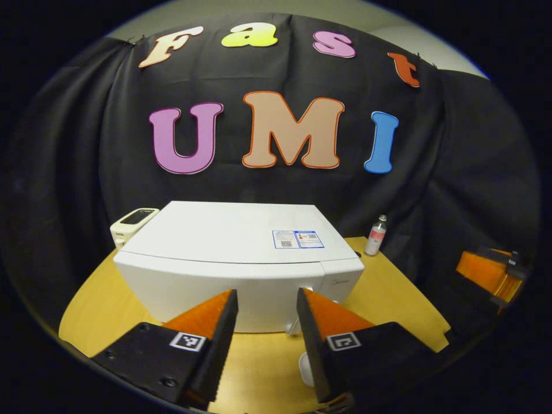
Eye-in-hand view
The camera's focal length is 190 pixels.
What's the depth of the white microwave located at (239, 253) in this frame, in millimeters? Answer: Approx. 257 millimeters
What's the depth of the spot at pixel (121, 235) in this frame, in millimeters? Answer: Approx. 375 millimeters
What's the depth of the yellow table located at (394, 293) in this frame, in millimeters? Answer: Approx. 429 millimeters
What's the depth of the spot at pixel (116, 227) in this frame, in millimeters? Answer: Approx. 384 millimeters
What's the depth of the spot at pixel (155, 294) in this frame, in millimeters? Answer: Approx. 217 millimeters
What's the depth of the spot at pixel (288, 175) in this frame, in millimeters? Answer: Approx. 635 millimeters
